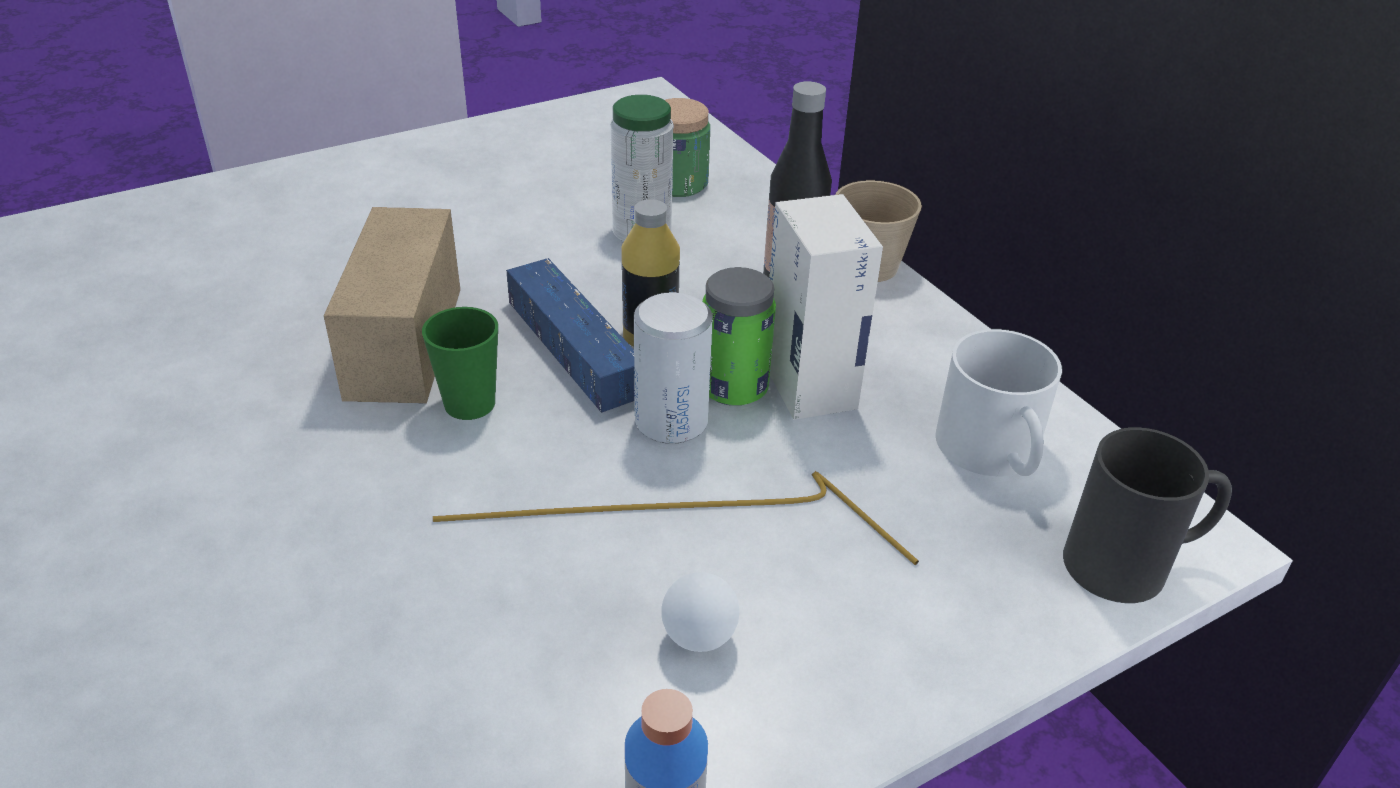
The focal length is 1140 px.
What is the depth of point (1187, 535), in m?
0.900
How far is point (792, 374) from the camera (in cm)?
102.5
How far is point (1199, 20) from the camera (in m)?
1.249
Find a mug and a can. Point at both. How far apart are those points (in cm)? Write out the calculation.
Mug: at (1133, 525), depth ≈ 83.5 cm
Can: at (672, 367), depth ≈ 95.4 cm
Gap across the image ≈ 36.0 cm
Depth gap = 95.4 − 83.5 = 11.9 cm
Distance = √(gap across the image² + depth gap²) = √(36.0² + 11.9²) = 37.9 cm
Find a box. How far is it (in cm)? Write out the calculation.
Pixel: (574, 333)
Edges: (551, 351), (598, 312)
Span in the image = √((598 − 551)² + (351 − 312)²) = 61 px
Actual span ≈ 5.8 cm
Depth = focal length × actual span / span in the image = 1140 × 5.8 / 61 = 108.4 cm
